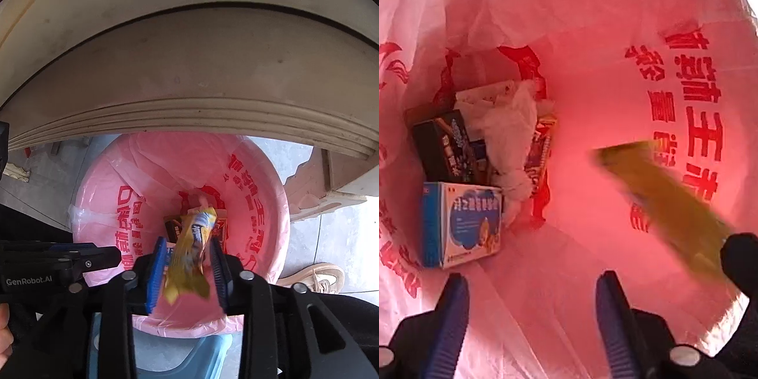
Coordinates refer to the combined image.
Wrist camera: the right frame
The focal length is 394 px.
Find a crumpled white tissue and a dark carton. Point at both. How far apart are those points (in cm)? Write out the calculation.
Crumpled white tissue: pixel (508, 136), depth: about 35.9 cm
Dark carton: pixel (444, 148), depth: about 33.2 cm
Difference in the image plane: about 5.5 cm
Depth difference = 35.9 - 33.2 = 2.7 cm
Straight-line distance = sqrt(difference in the image plane^2 + depth difference^2) = sqrt(5.5^2 + 2.7^2) = 6.1 cm
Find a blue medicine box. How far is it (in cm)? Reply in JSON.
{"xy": [463, 224], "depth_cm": 29.5}
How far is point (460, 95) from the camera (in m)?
0.36
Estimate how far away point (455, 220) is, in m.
0.29
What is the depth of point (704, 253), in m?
0.15
